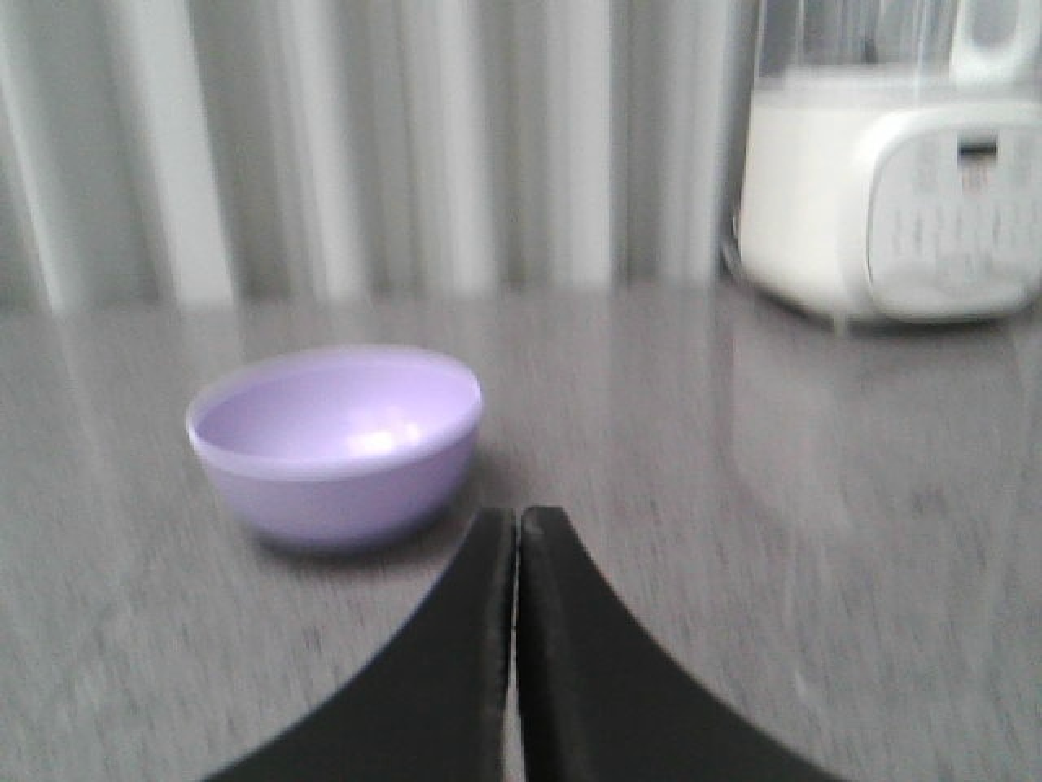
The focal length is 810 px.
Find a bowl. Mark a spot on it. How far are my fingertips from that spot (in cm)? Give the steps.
Where the fingertips would meet: pixel (521, 565), depth ≈ 12.0 cm
Bowl: pixel (334, 448), depth ≈ 42.6 cm
Ahead = object depth - fingertip depth = 42.6 - 12.0 = 30.6 cm
Right of the fingertips ≈ -9.8 cm
Down from the fingertips ≈ 1.5 cm
Distance = √(ahead² + right² + down²) = √(30.6² + (-9.8)² + 1.5²) = 32.2 cm
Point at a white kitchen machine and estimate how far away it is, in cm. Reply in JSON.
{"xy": [891, 204], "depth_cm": 57.3}
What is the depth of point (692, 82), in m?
0.773
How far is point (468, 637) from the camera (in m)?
0.081
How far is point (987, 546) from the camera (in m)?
0.355
